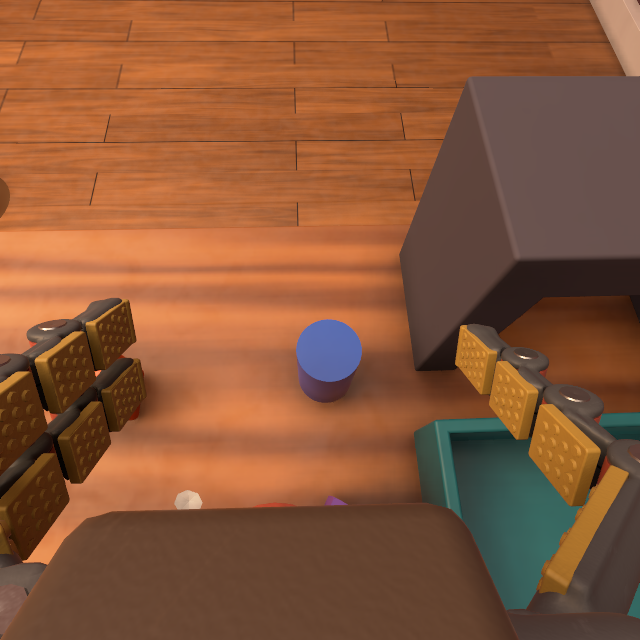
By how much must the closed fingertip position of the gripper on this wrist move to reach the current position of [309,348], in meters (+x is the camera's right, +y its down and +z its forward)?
(0.002, 0.006, 0.064)

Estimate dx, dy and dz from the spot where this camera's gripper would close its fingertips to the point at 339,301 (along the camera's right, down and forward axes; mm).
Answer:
(23, -25, 143)

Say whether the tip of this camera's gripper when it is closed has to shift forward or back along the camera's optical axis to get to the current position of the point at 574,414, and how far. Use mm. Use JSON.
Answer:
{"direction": "back", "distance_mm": 62}

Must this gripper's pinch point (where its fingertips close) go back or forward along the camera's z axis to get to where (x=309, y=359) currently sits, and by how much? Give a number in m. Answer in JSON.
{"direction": "forward", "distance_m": 0.062}

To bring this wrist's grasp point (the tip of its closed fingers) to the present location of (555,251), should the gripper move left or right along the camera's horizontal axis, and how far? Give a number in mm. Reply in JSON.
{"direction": "right", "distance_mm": 97}

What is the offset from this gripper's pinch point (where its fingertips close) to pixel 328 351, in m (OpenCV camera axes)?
(0.013, 0.007, 0.064)

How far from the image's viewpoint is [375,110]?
5.098 feet

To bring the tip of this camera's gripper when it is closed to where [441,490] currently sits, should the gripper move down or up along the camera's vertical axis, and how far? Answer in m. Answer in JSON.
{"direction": "down", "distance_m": 0.080}

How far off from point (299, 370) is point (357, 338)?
0.04 metres

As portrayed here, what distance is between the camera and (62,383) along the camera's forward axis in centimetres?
11.6

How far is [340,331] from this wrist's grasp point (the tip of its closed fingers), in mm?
72

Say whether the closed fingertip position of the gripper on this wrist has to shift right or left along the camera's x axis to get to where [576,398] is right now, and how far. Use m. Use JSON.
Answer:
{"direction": "right", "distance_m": 0.080}

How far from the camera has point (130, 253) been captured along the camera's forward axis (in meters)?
0.32

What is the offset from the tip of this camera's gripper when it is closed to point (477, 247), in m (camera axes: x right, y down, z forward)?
(0.080, -0.044, 0.013)

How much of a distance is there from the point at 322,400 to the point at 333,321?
64 mm

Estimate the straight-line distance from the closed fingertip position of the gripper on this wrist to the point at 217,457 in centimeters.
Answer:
13.9

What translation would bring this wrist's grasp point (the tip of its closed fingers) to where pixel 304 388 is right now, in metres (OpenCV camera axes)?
(-0.002, 0.035, 0.101)

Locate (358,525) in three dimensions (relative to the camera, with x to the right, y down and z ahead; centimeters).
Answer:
(0.3, 1.5, 3.0)

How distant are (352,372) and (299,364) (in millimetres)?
31

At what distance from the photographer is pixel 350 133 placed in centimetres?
150.4
